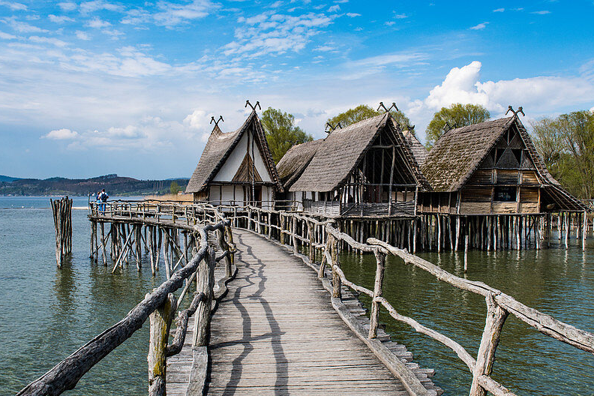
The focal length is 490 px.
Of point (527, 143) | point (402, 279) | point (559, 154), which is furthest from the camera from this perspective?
point (559, 154)

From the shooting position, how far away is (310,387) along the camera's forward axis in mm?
4335

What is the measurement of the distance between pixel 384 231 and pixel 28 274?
660 inches

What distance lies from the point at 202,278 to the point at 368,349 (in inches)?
90.1

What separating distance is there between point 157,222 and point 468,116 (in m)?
36.9

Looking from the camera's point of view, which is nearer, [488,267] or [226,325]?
[226,325]

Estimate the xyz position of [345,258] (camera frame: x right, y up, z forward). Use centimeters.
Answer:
(223, -281, 2264)

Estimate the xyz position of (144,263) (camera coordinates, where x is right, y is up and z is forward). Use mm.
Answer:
(-7405, -3186, 23392)

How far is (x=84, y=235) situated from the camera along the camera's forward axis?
40.6 m

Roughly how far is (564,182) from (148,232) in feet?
126

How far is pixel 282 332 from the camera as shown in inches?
236

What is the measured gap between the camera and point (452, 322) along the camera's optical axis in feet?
37.8

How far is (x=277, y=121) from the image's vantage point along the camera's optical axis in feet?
163

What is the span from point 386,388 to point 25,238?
3747 cm

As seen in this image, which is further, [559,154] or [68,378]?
[559,154]

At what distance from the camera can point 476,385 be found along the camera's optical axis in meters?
3.17

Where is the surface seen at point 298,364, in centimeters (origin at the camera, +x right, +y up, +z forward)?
(1, -169, 491)

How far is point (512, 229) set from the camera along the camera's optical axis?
28.0 meters

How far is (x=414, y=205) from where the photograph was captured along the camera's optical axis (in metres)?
24.5

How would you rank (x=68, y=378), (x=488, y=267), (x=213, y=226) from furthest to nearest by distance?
(x=488, y=267) > (x=213, y=226) > (x=68, y=378)

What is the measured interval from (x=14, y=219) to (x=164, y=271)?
5268cm

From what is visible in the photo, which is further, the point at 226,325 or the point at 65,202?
the point at 65,202

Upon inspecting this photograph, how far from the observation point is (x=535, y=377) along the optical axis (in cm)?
837
